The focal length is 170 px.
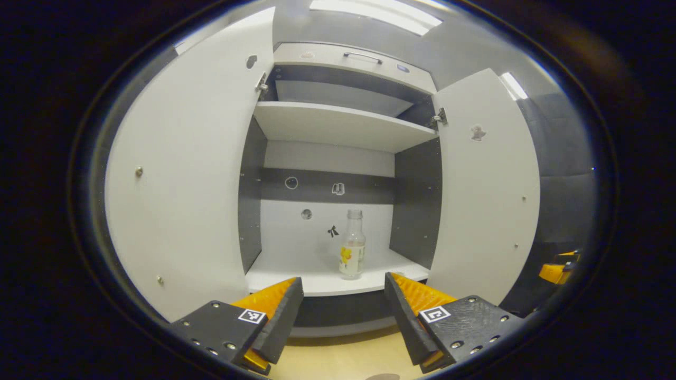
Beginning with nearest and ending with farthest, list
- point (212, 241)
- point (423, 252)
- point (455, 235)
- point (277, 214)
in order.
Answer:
point (212, 241) → point (455, 235) → point (423, 252) → point (277, 214)

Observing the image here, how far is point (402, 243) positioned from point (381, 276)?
21.0cm

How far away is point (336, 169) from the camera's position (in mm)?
598

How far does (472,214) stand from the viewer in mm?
291

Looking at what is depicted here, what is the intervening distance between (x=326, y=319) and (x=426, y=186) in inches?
22.50

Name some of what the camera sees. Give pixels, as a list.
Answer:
- handle [364,57]
- clear bottle [353,244]

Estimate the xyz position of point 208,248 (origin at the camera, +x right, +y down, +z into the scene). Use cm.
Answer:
(-16.9, 8.3, 16.0)

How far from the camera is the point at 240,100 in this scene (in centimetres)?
20.9

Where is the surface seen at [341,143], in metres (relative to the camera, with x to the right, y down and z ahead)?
(0.012, -0.203, 0.582)

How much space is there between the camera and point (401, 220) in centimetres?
59.3

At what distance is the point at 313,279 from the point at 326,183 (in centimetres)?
36.1

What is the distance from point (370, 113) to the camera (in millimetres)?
377

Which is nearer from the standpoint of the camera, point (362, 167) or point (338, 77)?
point (338, 77)

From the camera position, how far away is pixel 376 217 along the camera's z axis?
63.3cm

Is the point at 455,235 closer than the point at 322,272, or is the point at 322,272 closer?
the point at 455,235

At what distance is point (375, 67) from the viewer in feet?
1.147

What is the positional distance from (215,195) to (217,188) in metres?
0.014

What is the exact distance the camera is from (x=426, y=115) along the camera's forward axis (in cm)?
44.8
